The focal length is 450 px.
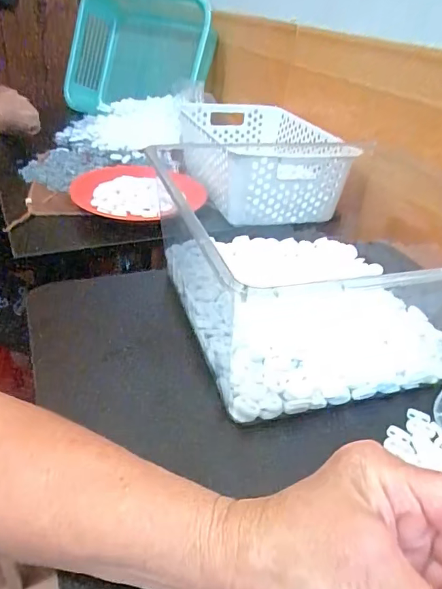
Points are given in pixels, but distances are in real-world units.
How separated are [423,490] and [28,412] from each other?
222mm

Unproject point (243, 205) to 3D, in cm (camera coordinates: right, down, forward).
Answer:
(3.3, -12.9, 65.1)

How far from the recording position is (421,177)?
607mm

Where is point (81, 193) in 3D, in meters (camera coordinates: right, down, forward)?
(-0.208, -0.151, 0.672)

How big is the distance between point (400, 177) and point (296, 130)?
273 millimetres

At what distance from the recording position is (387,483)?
196 millimetres

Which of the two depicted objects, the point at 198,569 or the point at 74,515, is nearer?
the point at 198,569

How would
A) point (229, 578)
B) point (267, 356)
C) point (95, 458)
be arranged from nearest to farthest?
point (229, 578) → point (95, 458) → point (267, 356)

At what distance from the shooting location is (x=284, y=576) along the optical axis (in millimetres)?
182

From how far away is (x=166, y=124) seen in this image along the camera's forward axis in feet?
3.387

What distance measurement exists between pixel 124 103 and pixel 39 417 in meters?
1.004

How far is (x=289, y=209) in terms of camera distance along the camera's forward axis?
665 mm

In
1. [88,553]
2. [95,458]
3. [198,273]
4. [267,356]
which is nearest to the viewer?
[88,553]

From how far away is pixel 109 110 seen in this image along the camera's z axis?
1.104 meters

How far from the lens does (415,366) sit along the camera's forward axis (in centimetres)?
43.8

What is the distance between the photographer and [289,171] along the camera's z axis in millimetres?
611

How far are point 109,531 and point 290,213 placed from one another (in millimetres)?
534

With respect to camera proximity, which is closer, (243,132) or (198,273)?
(198,273)

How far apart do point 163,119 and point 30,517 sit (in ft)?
3.096

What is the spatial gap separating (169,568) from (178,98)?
3.499 ft

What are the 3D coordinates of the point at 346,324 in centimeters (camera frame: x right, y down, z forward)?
(11.9, 2.9, 42.7)

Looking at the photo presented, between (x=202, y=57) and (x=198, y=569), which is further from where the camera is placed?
(x=202, y=57)

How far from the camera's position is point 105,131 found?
1077mm
